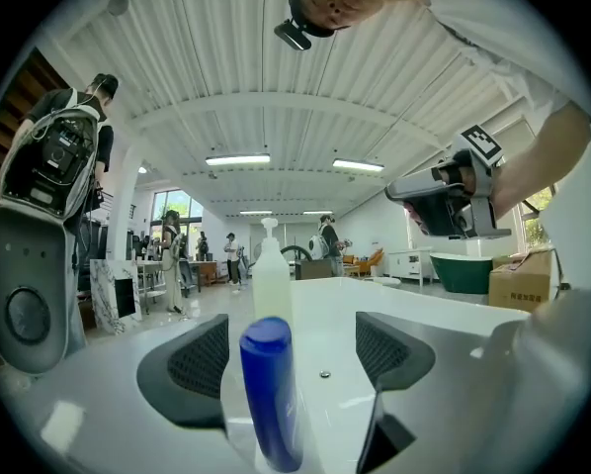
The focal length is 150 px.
[INFO] pixel 377,229 range from camera: 4.57 meters.
[INFO] pixel 377,229 / pixel 289,233 distance: 2.95 meters.
[INFO] spatial distance pixel 349,221 to pixel 306,205: 2.07 meters.
